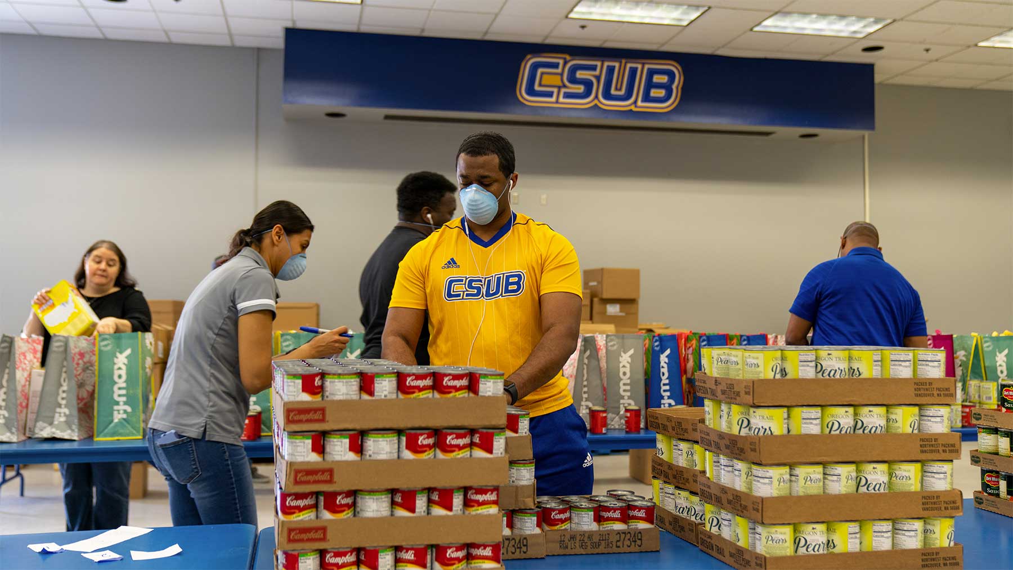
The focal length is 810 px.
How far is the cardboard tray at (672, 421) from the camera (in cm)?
219.5
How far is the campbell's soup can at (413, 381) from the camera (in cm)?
157.4
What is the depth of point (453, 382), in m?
1.590
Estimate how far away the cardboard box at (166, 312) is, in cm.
712.5
